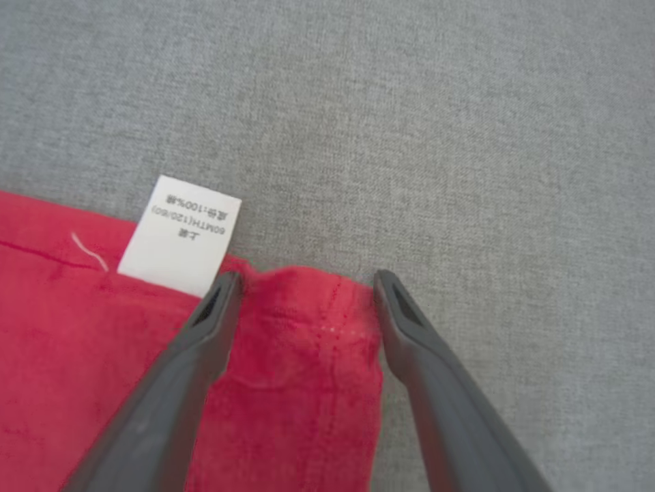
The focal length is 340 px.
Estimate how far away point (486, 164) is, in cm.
12.2
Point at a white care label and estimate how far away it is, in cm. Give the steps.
Position in the image: (180, 235)
Endpoints: (163, 286), (196, 185)
Span in pixels = sqrt((196 - 163)^2 + (286 - 185)^2) = 106 px
Actual span ≈ 3.2 cm
Distance from the camera = focal length * actual span / span in pixels = 340 * 3.2 / 106 = 10.3 cm
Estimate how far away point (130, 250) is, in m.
0.095
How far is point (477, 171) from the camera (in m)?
0.120
